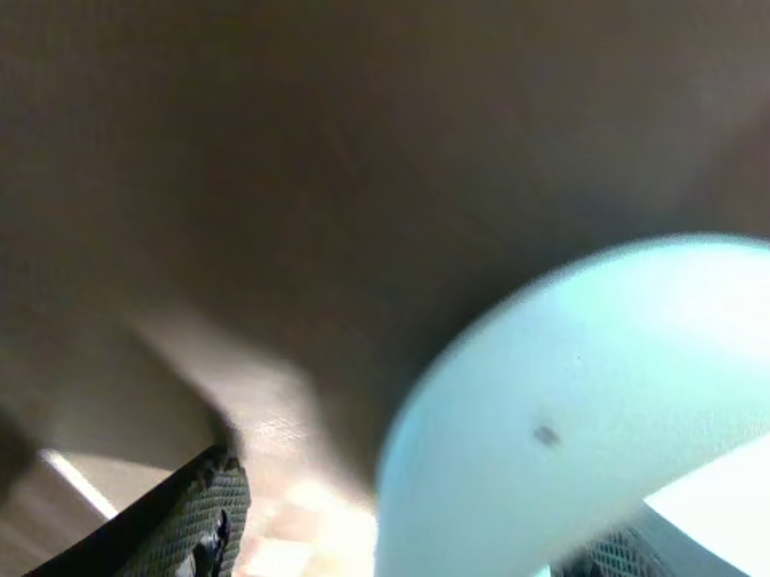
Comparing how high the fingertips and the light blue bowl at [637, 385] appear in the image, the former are lower.
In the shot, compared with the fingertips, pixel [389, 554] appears lower.
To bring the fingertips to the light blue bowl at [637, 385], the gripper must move 2.0 in right, 0.4 in up and 0.5 in forward.
